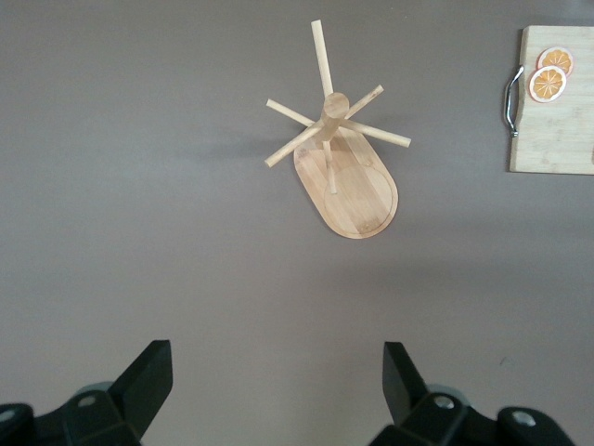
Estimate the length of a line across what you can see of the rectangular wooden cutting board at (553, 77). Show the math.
Physical size ≈ 23.7 cm
Edges: (551, 172), (555, 26)
Apparent size = √((555 - 551)² + (172 - 26)²) = 146 px
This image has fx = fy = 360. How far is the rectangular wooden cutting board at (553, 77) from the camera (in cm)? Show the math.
Distance from the camera = focal length · physical size / apparent size = 360 · 23.7 / 146 = 58.4 cm
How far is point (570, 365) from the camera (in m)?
0.667
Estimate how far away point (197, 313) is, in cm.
65.8
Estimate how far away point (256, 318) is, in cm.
65.9
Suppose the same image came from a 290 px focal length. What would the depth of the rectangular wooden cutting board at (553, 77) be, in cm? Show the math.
Distance from the camera = focal length · physical size / apparent size = 290 · 23.7 / 146 = 47.1 cm
